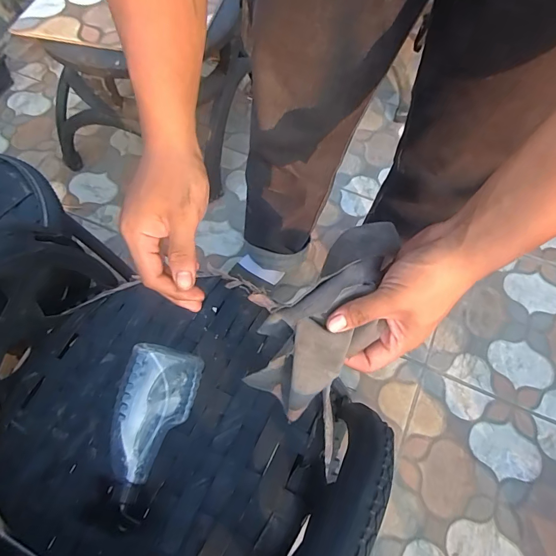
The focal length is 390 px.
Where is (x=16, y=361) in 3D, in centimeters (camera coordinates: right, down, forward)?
(-36.6, 11.7, 55.1)

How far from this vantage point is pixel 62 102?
103.4 centimetres

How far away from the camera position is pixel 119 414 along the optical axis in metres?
0.479

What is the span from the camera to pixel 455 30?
1.299 ft

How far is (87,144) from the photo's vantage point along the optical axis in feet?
3.885

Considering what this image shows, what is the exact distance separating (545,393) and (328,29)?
2.822ft

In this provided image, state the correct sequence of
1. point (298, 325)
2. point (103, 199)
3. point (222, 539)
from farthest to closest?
point (103, 199), point (222, 539), point (298, 325)

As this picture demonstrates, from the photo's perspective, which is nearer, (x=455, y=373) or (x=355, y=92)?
(x=355, y=92)

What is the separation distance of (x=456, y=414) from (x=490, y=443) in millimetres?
83

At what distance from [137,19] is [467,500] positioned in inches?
36.55

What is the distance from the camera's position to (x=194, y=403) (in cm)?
54.7

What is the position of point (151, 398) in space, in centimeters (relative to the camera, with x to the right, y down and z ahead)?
(-16.3, 15.5, 50.8)

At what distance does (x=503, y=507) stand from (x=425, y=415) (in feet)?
0.692

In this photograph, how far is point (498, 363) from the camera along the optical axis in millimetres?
892

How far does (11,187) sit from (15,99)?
74.6cm

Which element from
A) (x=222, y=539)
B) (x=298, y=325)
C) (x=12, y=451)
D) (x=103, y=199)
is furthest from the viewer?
(x=103, y=199)

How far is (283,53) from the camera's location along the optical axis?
476 mm

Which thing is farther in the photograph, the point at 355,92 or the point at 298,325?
the point at 355,92

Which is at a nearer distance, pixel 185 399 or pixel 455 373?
pixel 185 399

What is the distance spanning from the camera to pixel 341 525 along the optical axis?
335mm

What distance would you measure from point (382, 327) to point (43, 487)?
1.559 feet

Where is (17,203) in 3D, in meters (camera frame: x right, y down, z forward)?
(-0.458, -0.131, 0.694)

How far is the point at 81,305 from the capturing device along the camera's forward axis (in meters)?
0.612
